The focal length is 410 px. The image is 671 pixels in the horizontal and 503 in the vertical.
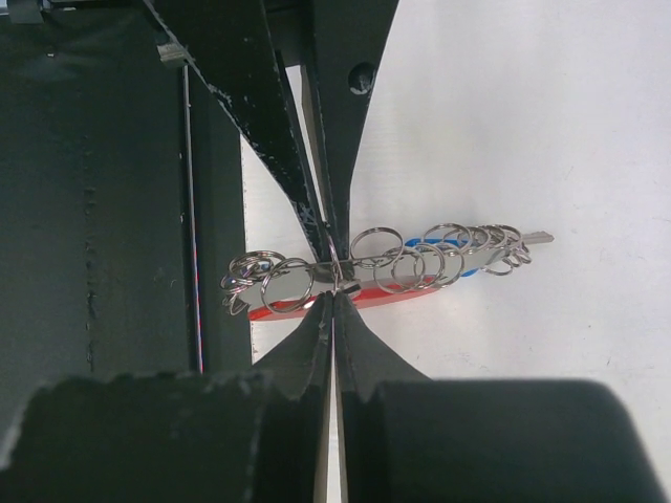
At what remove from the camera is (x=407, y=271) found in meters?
0.17

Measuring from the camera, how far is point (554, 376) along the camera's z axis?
25.8cm

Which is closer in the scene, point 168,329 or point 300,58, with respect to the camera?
point 300,58

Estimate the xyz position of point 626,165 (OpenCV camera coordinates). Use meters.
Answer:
(0.189, -0.060, 0.263)

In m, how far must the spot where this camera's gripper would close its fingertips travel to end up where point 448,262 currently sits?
0.06

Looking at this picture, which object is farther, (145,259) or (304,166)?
(145,259)

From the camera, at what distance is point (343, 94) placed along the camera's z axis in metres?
0.11

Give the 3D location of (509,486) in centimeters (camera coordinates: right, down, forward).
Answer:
(1.2, 1.6, 2.8)

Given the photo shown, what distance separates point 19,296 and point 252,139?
0.23m

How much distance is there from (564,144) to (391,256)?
17.5 centimetres

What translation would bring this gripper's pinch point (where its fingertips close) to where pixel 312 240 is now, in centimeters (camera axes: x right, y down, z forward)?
(-0.7, -2.4, 0.1)

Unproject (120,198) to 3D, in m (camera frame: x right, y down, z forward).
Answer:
(-0.138, -0.037, 0.258)

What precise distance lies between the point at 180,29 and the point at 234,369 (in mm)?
214

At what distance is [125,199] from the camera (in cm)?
25.8

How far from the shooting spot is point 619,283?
0.26 metres

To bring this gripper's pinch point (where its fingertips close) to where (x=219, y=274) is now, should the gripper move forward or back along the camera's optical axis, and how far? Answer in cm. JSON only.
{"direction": "forward", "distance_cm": 11.0}

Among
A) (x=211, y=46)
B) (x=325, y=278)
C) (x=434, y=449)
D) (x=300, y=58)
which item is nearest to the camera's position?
(x=434, y=449)

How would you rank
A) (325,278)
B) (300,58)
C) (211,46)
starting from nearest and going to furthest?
(211,46), (300,58), (325,278)

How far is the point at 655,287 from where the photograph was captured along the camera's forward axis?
26.1 cm

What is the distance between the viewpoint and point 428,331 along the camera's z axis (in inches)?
10.20

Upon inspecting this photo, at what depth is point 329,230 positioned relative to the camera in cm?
15.1

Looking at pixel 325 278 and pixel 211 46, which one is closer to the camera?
pixel 211 46

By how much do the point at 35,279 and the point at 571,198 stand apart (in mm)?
345

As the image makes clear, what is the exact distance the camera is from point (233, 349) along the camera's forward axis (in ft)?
0.85

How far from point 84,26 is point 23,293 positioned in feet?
0.57

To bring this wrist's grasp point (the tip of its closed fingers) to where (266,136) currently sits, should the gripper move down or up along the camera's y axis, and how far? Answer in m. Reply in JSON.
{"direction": "up", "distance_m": 0.051}

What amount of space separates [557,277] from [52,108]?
0.34 m
